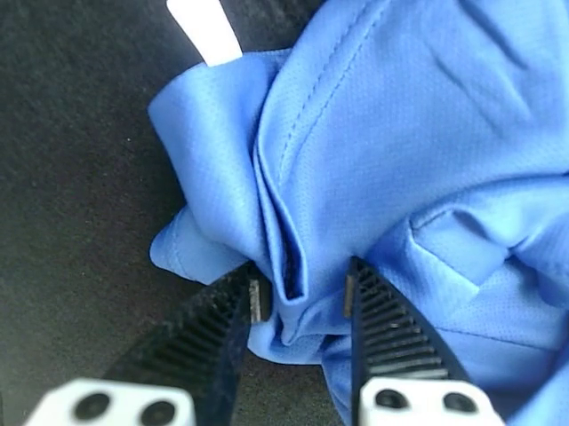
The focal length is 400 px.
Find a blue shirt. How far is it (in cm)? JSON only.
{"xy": [418, 132], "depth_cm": 12.3}
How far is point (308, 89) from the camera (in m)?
0.124
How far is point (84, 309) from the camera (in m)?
0.185
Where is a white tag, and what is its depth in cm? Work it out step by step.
Location: (204, 31)
Edges: (187, 36), (227, 17)
Size in pixels = √((227 − 187)² + (36 − 17)²) = 44 px
Physical size ≈ 1.5 cm
Distance from the camera = focal length × physical size ÷ size in pixels = 400 × 1.5 ÷ 44 = 13.6 cm
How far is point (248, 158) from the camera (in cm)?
12.5
